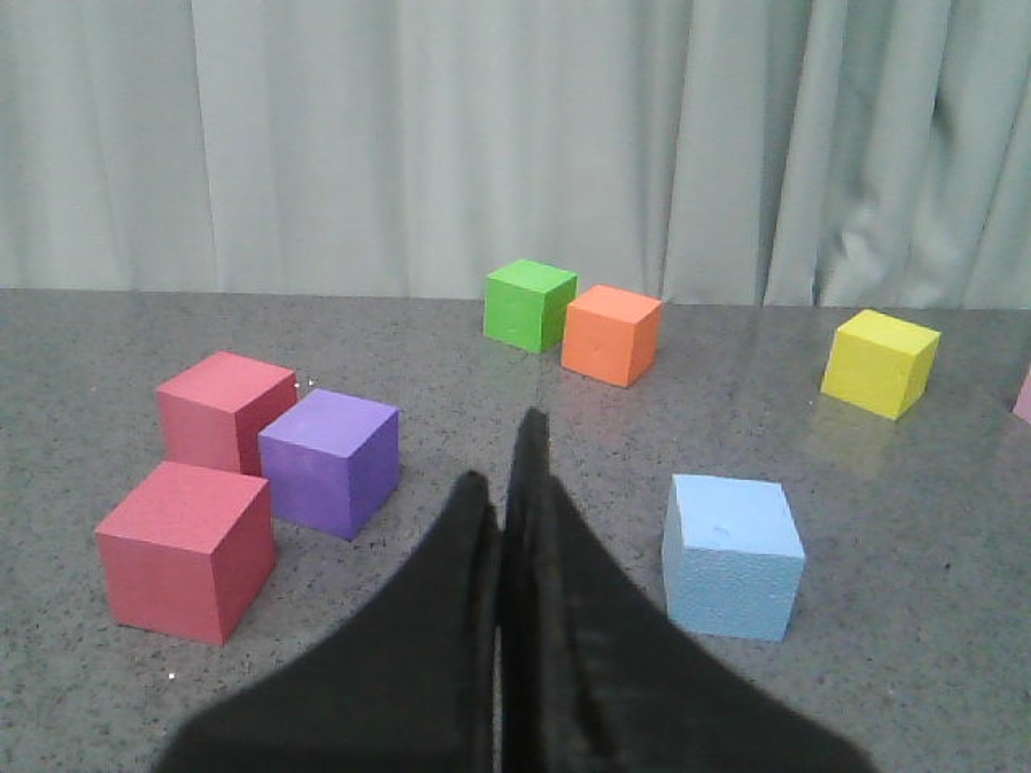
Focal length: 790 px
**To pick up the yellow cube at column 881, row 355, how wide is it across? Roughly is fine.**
About 3 in

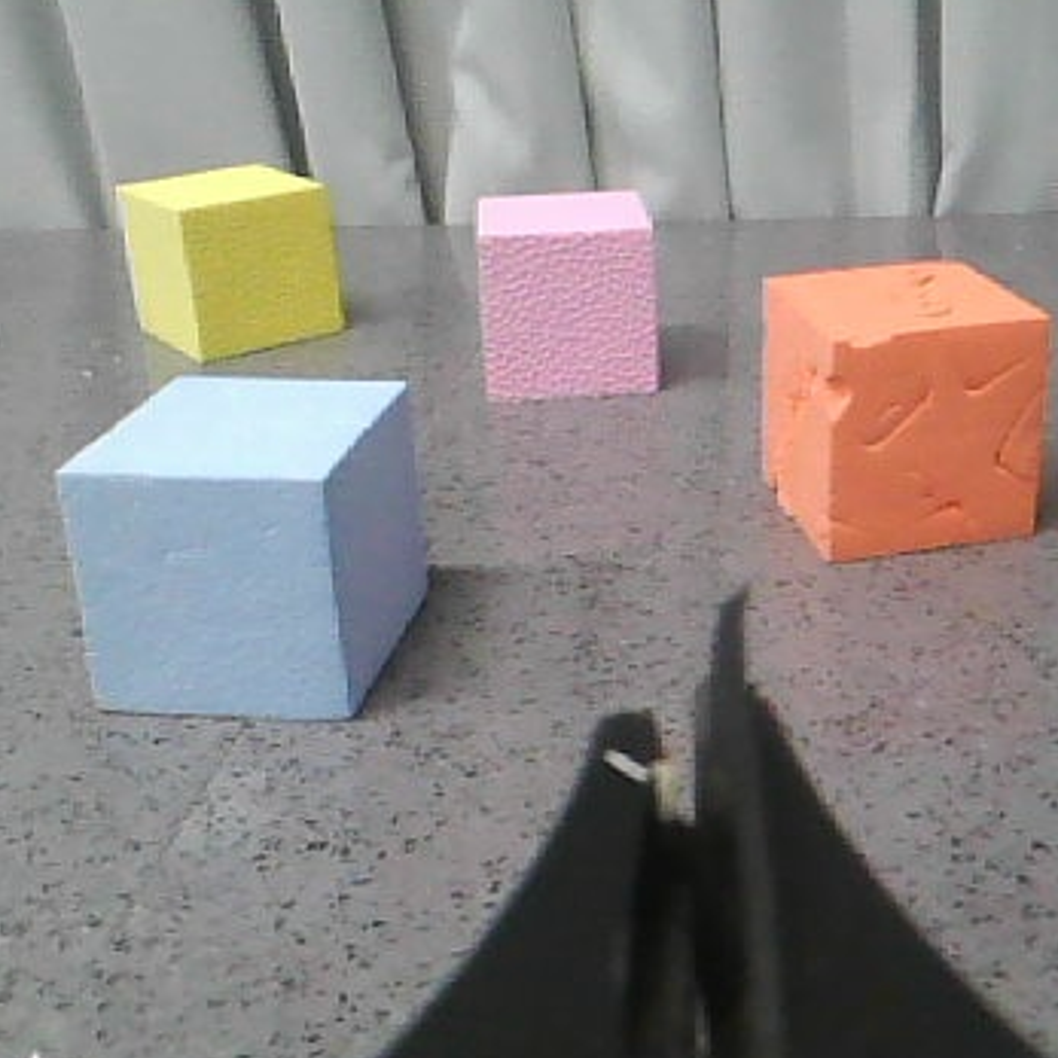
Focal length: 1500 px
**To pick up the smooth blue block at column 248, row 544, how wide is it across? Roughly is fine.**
About 3 in

